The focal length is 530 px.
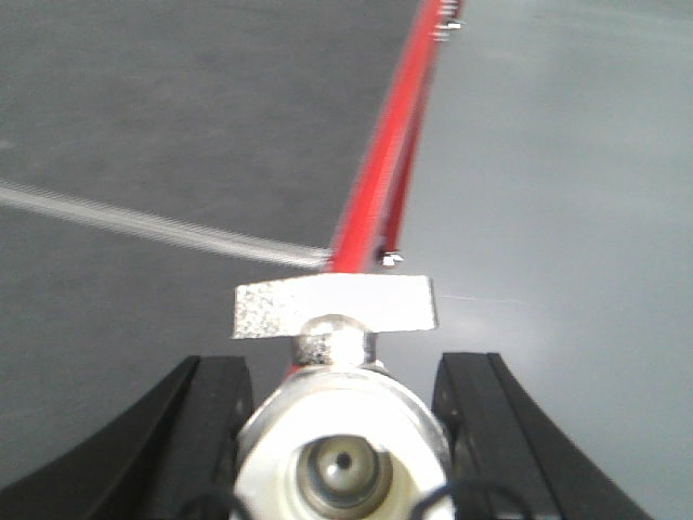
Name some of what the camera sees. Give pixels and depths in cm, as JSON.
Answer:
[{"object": "shiny metal valve", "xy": [341, 456], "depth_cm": 11.6}, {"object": "flat metal handle", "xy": [334, 307], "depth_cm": 16.7}, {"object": "red rail", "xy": [379, 195], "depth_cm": 64.7}, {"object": "conveyor", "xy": [164, 108], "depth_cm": 73.6}]

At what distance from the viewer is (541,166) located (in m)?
1.748

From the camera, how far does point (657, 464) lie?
118.9 cm

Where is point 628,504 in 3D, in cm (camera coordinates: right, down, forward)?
(5.0, 4.5, 9.0)

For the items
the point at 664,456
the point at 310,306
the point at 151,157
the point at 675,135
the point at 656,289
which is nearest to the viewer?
the point at 310,306

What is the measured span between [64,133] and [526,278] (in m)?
1.203

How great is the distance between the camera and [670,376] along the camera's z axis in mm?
1314

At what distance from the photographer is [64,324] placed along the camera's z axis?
49.9 cm

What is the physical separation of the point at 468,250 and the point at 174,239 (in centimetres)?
109.3

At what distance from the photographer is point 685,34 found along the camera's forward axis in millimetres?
2231

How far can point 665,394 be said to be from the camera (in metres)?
1.286

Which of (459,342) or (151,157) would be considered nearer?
(151,157)

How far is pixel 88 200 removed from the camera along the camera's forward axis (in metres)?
0.635

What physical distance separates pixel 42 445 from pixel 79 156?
37.9 cm

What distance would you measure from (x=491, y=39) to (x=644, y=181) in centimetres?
85.8

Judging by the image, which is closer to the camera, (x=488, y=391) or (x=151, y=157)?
(x=488, y=391)

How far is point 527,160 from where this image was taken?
69.34 inches

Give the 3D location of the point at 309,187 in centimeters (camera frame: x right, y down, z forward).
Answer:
(-3.0, -5.8, 64.9)
